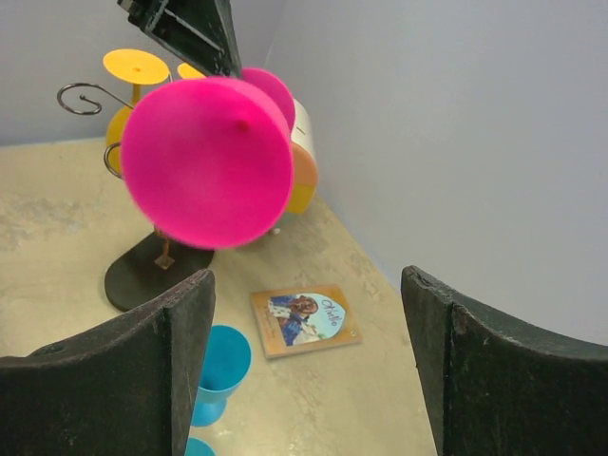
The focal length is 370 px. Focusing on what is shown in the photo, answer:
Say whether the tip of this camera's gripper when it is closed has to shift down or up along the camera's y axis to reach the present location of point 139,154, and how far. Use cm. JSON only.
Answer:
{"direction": "up", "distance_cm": 5.3}

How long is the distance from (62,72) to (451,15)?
2.425ft

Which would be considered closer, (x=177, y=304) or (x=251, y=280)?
(x=177, y=304)

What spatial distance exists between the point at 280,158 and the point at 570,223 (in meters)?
0.58

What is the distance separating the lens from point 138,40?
759 millimetres

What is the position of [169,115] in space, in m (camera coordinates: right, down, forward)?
(-0.066, -0.055, 0.173)

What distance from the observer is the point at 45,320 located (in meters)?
0.56

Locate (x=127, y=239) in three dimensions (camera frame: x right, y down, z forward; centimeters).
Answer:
(-34.0, 1.3, 69.2)

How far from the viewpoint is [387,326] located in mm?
778

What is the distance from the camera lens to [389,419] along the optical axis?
64.9cm

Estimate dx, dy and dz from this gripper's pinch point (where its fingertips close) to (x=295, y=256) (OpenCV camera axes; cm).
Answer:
(-3.0, 3.4, 66.5)

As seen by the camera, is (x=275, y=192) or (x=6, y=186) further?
(x=6, y=186)

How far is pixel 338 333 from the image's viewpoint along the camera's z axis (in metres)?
0.72

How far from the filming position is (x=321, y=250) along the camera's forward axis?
0.85m

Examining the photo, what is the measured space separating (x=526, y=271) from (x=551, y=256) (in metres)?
0.05

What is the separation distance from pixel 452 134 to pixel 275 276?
0.43 m

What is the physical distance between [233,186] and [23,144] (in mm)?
797

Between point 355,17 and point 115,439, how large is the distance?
86.5 centimetres

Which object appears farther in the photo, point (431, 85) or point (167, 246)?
point (431, 85)

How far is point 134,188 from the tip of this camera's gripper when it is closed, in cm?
9.7

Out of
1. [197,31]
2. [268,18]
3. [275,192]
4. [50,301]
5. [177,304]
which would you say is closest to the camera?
[177,304]

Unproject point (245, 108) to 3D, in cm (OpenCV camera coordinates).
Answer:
(-3.0, -5.8, 17.3)

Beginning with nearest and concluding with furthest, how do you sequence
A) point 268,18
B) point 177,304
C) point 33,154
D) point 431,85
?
point 177,304 < point 431,85 < point 33,154 < point 268,18

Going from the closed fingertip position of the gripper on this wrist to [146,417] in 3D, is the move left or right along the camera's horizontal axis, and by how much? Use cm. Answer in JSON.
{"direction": "left", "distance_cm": 3.7}

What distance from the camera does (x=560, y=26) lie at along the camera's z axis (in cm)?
53.0

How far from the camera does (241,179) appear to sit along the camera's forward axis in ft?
0.62

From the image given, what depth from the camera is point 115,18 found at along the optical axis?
707 mm
